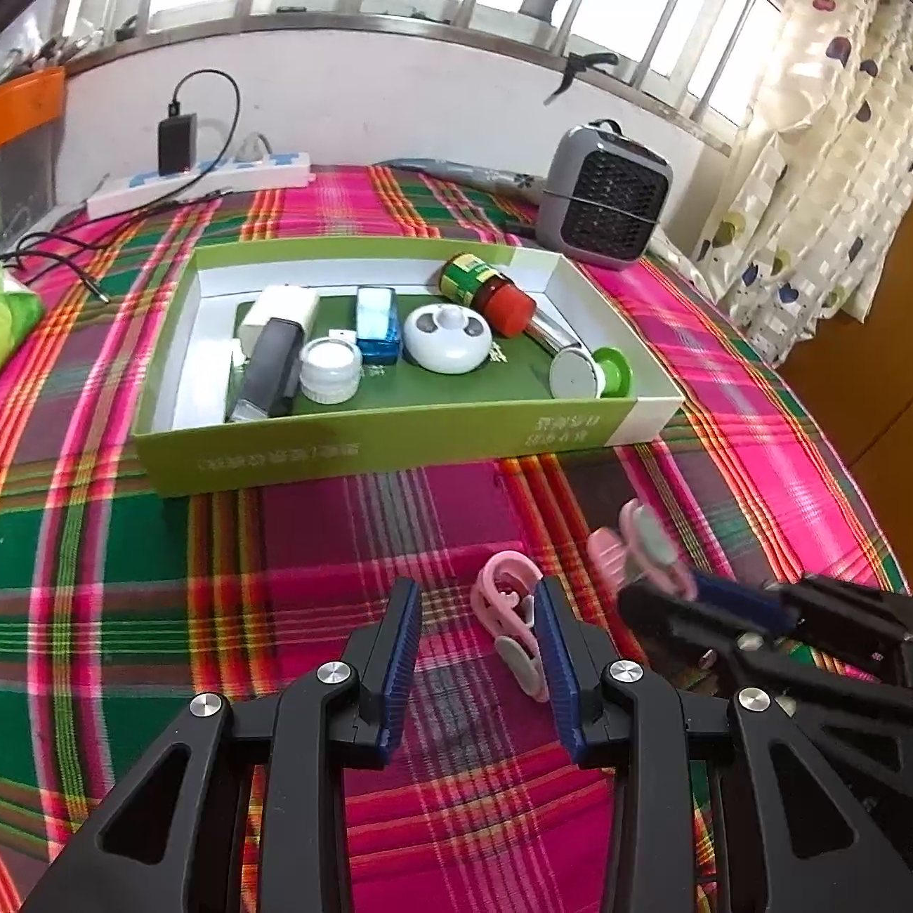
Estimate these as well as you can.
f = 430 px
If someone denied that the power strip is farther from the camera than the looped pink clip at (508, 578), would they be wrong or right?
Wrong.
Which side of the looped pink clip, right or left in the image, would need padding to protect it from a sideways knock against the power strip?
Left.
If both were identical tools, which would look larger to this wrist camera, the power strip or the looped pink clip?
The looped pink clip.
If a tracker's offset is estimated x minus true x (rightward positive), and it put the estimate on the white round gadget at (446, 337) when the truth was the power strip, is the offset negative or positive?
Positive.
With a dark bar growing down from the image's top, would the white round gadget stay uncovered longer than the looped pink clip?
No.
